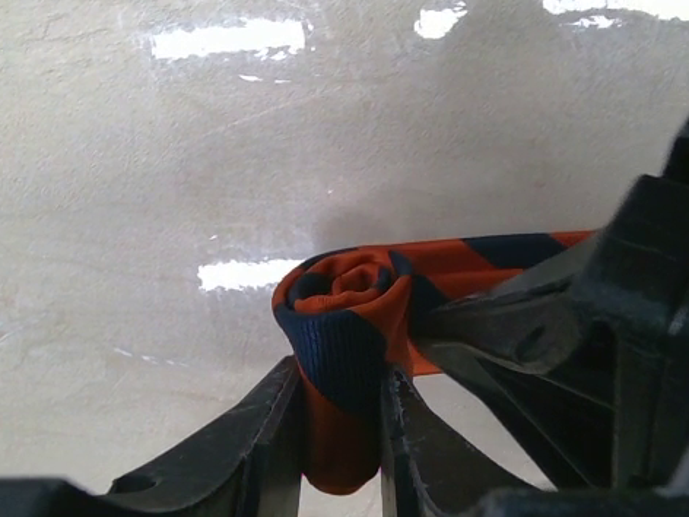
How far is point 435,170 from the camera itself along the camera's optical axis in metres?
0.178

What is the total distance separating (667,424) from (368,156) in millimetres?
124

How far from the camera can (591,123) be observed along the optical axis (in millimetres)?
170

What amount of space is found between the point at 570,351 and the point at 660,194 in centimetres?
2.9

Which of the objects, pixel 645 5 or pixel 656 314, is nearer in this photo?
pixel 656 314

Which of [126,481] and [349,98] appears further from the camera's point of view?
[349,98]

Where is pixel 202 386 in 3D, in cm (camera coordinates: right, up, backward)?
(-5.1, -4.6, -20.7)

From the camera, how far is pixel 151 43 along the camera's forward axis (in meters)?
0.177

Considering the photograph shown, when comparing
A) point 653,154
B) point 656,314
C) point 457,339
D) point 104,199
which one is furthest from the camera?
point 104,199

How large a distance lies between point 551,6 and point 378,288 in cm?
9.7

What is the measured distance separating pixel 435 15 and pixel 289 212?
74 millimetres

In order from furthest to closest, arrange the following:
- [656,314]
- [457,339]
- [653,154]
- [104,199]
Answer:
[104,199] → [653,154] → [457,339] → [656,314]

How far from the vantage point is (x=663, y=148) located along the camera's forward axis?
16.9cm

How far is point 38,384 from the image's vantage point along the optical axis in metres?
0.213

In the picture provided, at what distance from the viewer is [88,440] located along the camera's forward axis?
0.218 m

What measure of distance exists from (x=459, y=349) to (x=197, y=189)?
0.322 ft

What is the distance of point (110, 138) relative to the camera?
0.186m

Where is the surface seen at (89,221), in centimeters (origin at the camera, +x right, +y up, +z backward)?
(-8.5, 1.2, -19.4)

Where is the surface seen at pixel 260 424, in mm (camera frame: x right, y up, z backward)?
(-14, -28, -97)

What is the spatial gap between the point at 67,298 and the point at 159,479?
5.86 inches

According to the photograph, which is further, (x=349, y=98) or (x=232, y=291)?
(x=232, y=291)

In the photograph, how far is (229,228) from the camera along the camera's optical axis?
190mm

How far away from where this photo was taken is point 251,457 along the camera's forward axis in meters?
0.084
